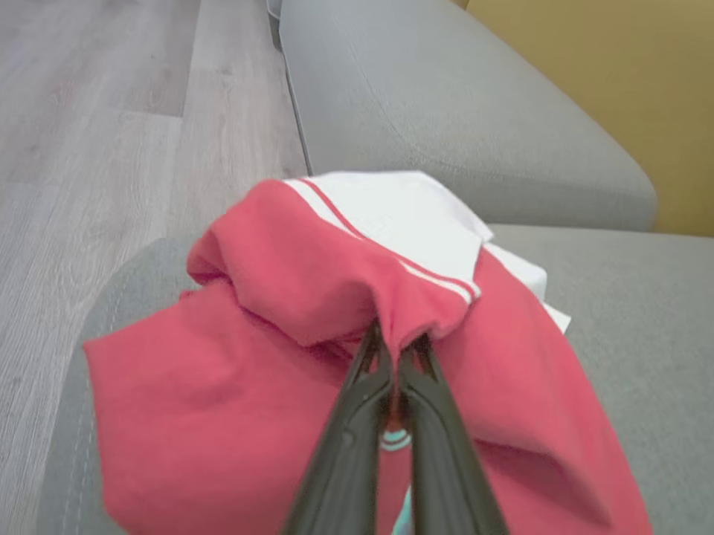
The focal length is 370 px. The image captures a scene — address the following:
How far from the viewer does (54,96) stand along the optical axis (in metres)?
0.922

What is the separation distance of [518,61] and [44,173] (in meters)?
1.029

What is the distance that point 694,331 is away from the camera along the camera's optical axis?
301 mm

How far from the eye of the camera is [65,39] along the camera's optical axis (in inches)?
43.74

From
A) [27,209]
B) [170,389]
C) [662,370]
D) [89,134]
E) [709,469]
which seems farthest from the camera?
[89,134]

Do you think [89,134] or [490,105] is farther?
[89,134]

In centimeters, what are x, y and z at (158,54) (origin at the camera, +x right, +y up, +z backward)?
(-60.8, 65.6, -119.1)

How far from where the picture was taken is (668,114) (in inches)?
25.68

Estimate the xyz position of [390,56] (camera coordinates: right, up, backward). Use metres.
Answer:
(0.059, 0.364, -0.639)

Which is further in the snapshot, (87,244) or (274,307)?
(87,244)

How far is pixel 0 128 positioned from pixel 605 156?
3.883 feet

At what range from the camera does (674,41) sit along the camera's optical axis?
25.31 inches

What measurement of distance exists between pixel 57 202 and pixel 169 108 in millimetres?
422

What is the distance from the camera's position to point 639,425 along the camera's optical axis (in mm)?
220

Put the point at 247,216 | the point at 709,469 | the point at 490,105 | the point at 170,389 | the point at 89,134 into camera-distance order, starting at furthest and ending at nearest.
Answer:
the point at 89,134 → the point at 490,105 → the point at 709,469 → the point at 247,216 → the point at 170,389

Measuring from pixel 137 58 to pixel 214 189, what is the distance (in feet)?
2.102

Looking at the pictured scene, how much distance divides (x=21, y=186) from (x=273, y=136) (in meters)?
0.543

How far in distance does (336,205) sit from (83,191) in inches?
31.25

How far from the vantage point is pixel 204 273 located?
15.8 centimetres

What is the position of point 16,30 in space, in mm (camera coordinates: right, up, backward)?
(-954, 667, -1080)

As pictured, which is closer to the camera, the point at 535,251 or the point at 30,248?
the point at 535,251

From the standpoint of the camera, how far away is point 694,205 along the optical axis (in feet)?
2.043

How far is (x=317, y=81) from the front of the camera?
774 millimetres
